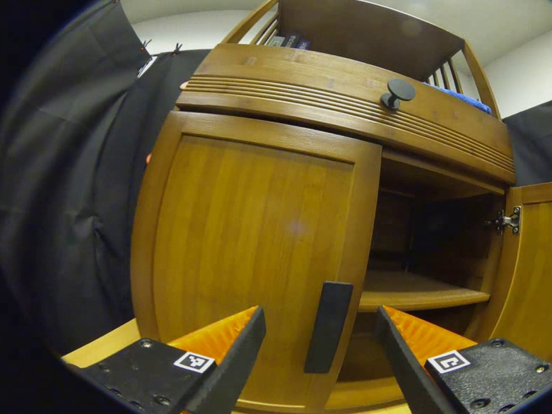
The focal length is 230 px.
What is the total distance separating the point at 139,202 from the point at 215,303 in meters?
0.149

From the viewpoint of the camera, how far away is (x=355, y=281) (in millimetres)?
206

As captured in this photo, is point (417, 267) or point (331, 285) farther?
point (417, 267)

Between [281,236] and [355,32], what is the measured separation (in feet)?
2.147

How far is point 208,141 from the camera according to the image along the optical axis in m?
0.224

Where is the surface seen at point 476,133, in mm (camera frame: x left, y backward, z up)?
(-276, -208, 119)

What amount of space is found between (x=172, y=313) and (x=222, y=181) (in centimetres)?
18.6

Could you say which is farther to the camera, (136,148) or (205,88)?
(136,148)

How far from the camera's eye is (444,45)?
334 millimetres

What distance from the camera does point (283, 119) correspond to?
0.722 feet

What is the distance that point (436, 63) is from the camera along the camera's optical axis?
1.372ft

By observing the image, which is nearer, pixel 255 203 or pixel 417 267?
pixel 255 203

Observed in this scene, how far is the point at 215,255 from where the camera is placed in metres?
0.221

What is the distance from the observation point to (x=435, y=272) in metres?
0.378

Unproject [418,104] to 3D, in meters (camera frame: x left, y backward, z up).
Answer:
(-0.168, -0.210, 0.144)

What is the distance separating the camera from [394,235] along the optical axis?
523mm

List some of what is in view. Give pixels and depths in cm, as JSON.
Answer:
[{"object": "brown wooden shoe cabinet", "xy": [324, 118], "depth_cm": 21.2}, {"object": "round dark knob", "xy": [398, 91], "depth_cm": 18.6}, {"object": "dark vertical handle", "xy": [328, 326], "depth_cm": 20.0}, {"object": "shelf", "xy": [416, 291], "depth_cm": 27.7}]

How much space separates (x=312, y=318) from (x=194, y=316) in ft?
0.437
